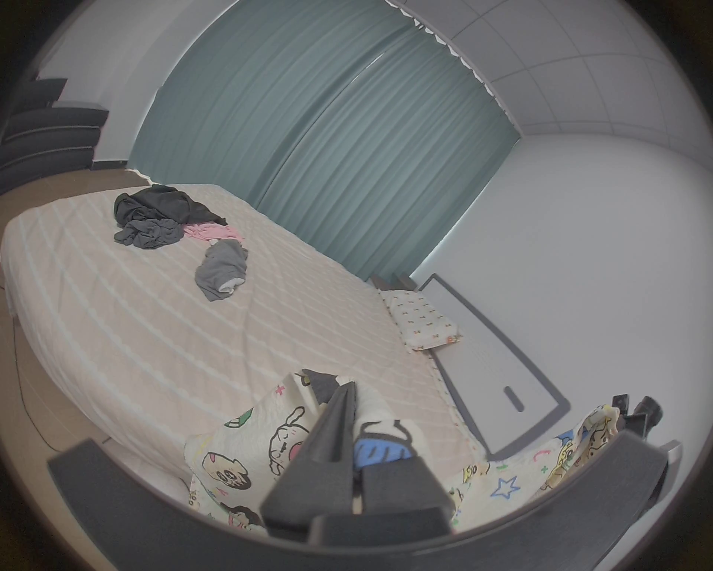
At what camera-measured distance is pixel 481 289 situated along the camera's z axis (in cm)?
122.3

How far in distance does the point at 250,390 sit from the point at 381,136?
6.293 feet

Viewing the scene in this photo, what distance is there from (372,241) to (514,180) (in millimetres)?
1555

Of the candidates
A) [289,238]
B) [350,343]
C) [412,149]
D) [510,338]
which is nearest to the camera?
[350,343]

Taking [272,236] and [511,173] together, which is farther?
[511,173]

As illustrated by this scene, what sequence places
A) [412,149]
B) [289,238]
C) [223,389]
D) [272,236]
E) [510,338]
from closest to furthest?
[223,389] < [510,338] < [272,236] < [289,238] < [412,149]

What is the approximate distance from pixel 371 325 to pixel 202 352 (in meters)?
0.824

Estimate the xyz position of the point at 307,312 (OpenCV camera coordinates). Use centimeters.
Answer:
(-18.5, 10.5, 73.4)

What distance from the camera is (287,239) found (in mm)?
1257

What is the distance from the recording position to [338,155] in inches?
57.15

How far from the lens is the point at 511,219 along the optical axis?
1.250m

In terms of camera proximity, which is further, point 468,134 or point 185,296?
point 468,134

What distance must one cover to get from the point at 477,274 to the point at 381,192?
108.8 centimetres

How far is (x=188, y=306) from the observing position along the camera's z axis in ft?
1.284

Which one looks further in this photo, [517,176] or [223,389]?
[517,176]

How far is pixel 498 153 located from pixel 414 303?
1936mm

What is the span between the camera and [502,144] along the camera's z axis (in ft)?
4.896

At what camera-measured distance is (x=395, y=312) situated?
1.380 m

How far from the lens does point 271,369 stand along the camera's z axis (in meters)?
0.426

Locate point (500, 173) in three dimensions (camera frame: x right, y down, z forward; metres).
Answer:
(1.555, -1.192, 1.561)

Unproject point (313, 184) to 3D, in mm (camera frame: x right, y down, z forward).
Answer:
(-364, -879, 1539)

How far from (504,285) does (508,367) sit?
1.808ft

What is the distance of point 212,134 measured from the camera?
46.19 inches
